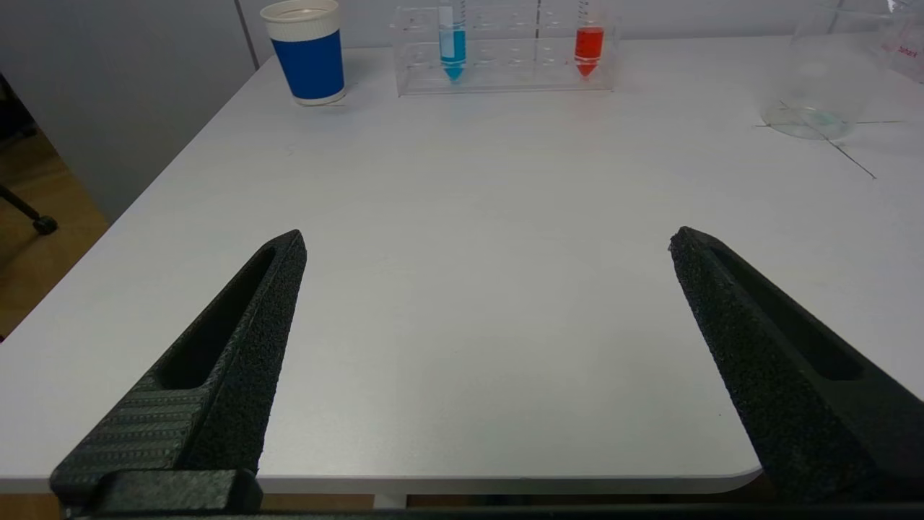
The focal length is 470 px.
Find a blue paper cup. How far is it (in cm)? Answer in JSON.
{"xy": [306, 69], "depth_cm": 48.5}
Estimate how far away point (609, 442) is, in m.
0.220
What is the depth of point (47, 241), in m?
1.532
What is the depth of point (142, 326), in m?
0.291
